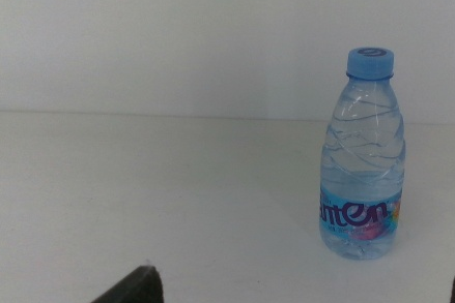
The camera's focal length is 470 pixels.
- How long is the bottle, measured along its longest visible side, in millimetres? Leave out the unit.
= 165
